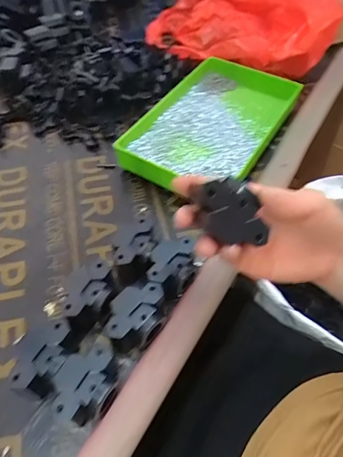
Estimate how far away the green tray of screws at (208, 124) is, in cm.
44.3
